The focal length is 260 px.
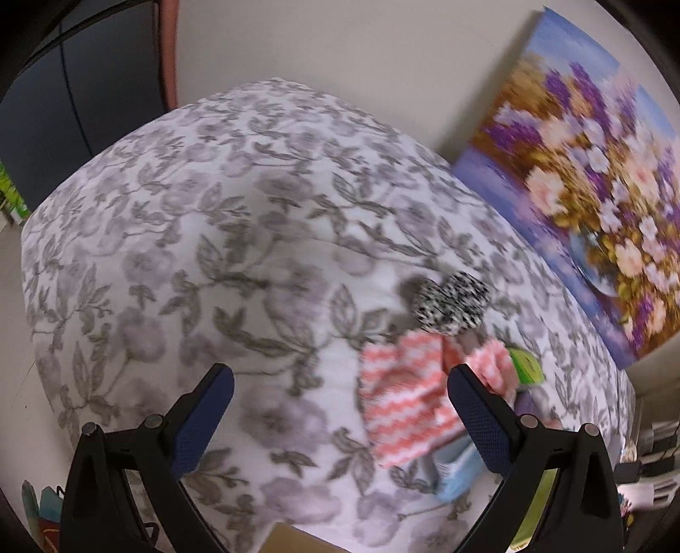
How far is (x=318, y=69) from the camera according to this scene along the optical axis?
443mm

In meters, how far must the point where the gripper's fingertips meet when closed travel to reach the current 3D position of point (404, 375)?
0.102

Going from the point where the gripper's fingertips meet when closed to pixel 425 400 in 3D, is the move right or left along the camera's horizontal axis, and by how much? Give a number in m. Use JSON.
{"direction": "right", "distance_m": 0.073}

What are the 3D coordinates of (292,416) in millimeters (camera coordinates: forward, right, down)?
(197, -39, 103)

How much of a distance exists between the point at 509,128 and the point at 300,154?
0.334 metres

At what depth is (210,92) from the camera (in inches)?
27.35

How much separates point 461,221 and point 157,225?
0.405m

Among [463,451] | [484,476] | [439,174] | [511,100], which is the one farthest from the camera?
[439,174]

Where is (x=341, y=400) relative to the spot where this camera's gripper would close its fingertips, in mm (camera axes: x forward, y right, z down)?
(81, 2, 58)

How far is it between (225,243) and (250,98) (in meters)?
0.393

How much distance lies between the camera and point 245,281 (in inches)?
9.46

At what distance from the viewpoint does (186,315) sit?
0.703 feet

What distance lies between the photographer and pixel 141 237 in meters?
0.237

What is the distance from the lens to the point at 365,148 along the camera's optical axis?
37.6cm

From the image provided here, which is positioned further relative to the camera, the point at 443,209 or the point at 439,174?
the point at 439,174

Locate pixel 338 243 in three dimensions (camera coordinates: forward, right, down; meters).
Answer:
(0.279, -0.001, -0.052)

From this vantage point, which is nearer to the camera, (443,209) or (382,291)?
(382,291)

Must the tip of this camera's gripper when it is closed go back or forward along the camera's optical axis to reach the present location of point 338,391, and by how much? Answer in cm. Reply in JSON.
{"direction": "forward", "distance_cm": 8.3}

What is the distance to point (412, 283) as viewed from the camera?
0.272m

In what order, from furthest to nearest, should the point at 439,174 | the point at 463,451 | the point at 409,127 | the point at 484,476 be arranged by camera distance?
the point at 409,127 > the point at 439,174 > the point at 484,476 > the point at 463,451

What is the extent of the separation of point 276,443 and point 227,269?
0.553 ft

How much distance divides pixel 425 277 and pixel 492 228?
190 mm

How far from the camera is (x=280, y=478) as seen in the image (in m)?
0.171

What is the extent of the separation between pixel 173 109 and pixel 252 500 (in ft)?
5.171

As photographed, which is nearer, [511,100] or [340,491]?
[340,491]

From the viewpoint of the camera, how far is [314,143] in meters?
0.360

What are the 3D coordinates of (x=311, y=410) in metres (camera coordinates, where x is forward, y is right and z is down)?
(0.203, -0.023, 0.099)
